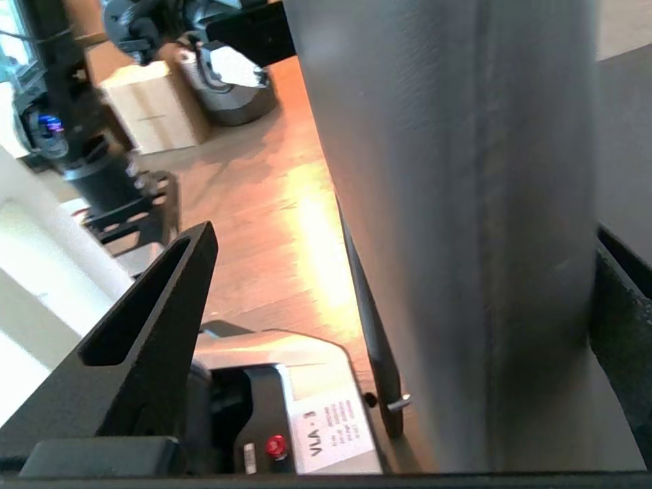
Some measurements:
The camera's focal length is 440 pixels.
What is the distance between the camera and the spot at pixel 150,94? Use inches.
72.2 in
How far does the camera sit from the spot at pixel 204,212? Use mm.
1572 mm
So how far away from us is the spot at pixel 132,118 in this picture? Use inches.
75.4 in
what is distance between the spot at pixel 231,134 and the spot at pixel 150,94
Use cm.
35.6 cm
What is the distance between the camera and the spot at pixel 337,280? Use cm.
109.9 cm
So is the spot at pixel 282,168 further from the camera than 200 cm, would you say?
no
